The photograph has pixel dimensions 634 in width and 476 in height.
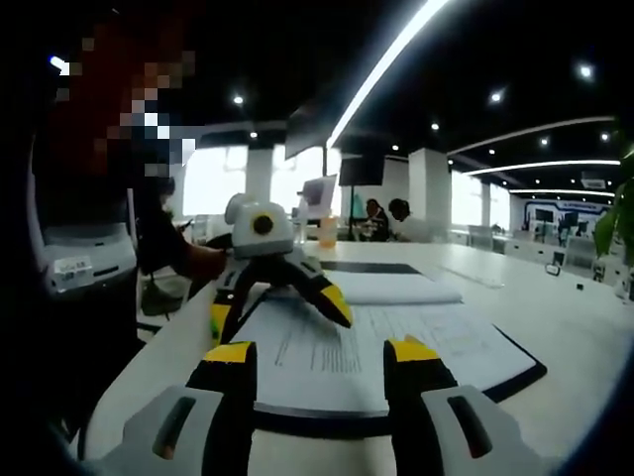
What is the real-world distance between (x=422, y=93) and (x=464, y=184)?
10.515 ft

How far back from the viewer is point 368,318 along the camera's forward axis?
0.795ft

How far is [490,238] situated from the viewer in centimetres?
216.7

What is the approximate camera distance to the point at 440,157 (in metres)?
3.951

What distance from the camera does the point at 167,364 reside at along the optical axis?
126mm

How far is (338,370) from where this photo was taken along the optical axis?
0.496 ft

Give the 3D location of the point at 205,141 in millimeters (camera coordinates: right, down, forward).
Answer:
(-2741, -2462, 4035)

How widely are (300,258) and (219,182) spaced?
16.387 feet

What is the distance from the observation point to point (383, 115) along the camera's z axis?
3.220m

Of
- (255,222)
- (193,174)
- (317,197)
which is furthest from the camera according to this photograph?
(193,174)

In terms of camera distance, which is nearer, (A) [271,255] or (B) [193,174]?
(A) [271,255]

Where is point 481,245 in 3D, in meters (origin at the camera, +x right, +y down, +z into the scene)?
(2.264, 0.015, 2.309)

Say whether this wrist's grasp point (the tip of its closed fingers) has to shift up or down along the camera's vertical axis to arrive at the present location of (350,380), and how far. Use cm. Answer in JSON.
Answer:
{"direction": "down", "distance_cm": 5.1}

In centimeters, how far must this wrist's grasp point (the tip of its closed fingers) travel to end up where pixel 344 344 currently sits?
7.6

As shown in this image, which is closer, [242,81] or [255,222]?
[255,222]

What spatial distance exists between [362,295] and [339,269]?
0.629 ft

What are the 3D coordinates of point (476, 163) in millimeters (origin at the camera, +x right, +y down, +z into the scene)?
(4178, -2168, 4141)

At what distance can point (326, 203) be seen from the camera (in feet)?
3.686

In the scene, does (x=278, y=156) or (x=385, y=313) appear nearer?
(x=385, y=313)

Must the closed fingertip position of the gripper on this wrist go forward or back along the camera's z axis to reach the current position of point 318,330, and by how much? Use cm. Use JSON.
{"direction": "forward", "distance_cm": 8.7}

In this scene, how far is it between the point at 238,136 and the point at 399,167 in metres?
4.003

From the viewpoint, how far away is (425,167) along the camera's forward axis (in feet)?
12.826

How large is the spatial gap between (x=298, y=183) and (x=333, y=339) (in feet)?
15.428

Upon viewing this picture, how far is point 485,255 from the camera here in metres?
0.742

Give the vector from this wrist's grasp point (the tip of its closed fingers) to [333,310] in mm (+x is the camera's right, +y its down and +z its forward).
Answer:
(1, 10, 71)

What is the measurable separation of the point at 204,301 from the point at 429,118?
13.940 ft

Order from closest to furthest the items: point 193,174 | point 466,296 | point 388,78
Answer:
point 466,296
point 388,78
point 193,174
